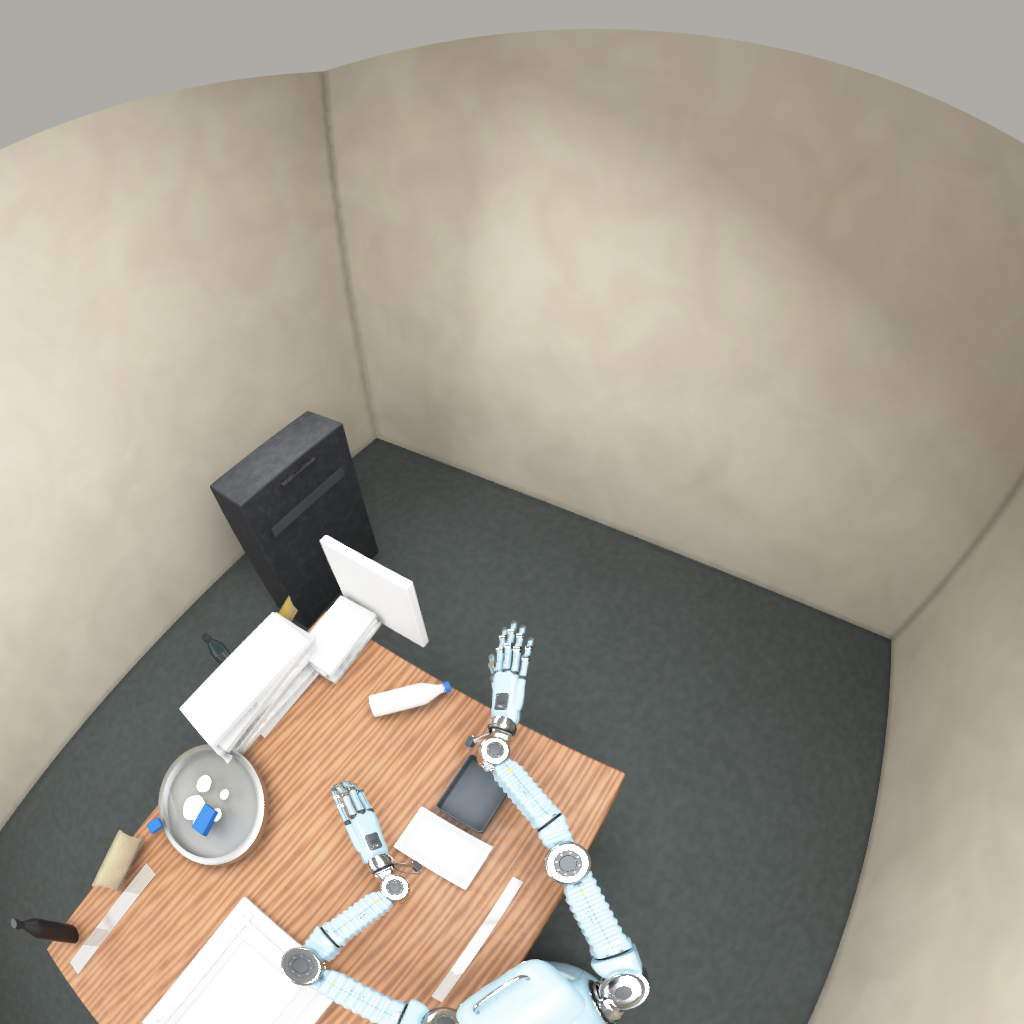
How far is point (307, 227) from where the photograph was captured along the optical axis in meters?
2.181

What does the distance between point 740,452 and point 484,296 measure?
1461 millimetres

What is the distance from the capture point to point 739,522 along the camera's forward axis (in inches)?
92.05

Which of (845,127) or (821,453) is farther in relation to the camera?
(821,453)

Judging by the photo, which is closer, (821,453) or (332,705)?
(332,705)

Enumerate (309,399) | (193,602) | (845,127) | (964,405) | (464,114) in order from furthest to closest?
(309,399) > (193,602) > (464,114) > (964,405) > (845,127)

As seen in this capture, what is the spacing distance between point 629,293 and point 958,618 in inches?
85.76

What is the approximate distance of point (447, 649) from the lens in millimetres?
2276

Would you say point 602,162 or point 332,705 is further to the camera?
point 602,162

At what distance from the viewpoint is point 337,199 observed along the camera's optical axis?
88.25 inches

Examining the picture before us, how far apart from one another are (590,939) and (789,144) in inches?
91.46

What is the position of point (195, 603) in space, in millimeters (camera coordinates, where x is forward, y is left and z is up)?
(2402, 1867, -540)

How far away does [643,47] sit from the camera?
1.142 metres

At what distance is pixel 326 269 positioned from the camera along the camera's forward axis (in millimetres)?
2439

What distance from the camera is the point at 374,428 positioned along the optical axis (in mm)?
3426

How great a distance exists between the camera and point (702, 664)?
2192 mm

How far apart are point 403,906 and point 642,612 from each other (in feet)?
6.052

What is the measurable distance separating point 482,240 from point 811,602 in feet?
8.573

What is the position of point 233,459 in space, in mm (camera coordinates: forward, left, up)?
(2386, 1553, 293)

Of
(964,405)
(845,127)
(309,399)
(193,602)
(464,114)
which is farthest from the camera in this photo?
(309,399)

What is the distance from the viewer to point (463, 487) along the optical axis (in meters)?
3.096

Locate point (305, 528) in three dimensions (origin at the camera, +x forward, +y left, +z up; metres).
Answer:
(2.086, 0.948, -0.076)

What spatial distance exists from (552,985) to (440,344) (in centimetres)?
274.0
